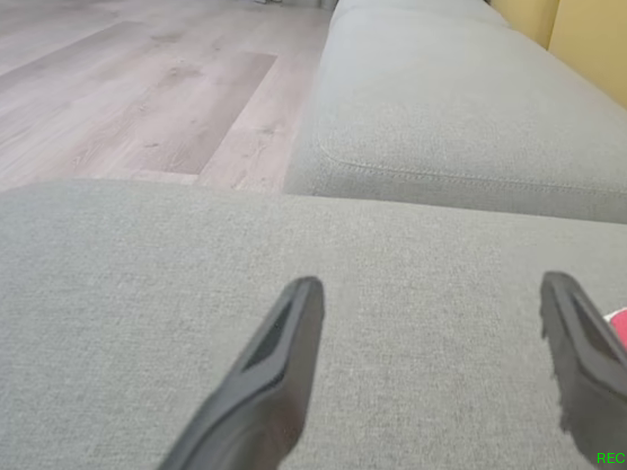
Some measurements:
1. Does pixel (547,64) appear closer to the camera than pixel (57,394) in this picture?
No
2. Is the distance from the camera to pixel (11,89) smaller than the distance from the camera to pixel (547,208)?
No
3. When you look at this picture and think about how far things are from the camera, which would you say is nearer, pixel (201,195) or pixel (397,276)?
Pixel (397,276)
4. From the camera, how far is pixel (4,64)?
196.9 centimetres
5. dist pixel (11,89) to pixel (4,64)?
26.6 centimetres
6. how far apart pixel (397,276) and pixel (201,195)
19.6 centimetres
